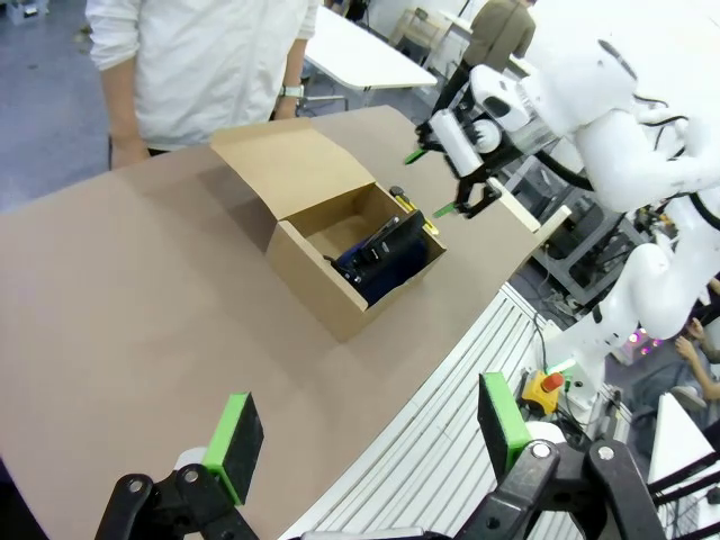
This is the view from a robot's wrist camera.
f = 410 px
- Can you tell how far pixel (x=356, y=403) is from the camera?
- Its depth is about 0.546 meters.
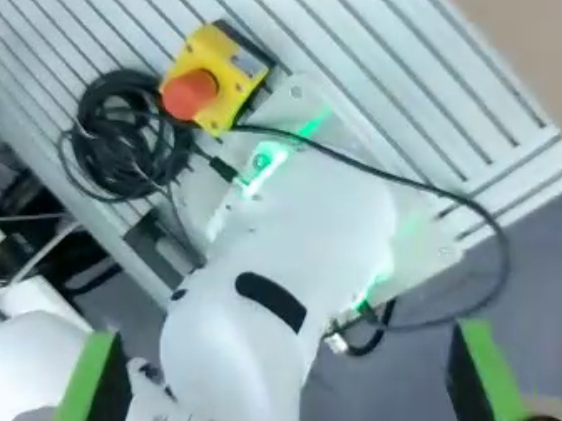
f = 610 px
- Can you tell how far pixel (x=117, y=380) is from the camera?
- Its depth is about 0.135 meters.
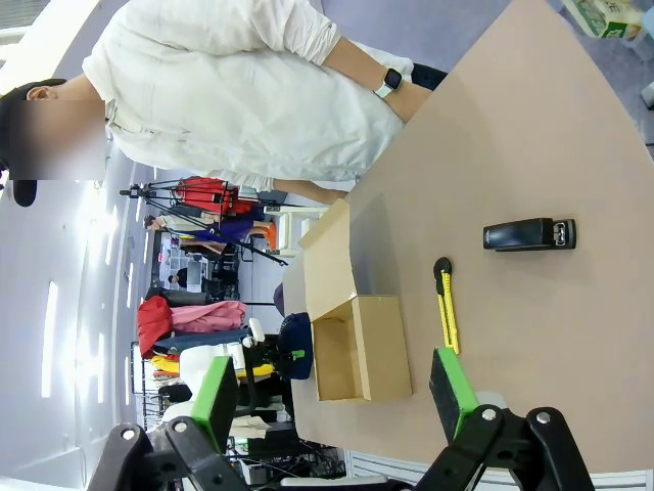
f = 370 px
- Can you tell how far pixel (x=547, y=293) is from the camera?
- Its depth is about 0.375 meters.
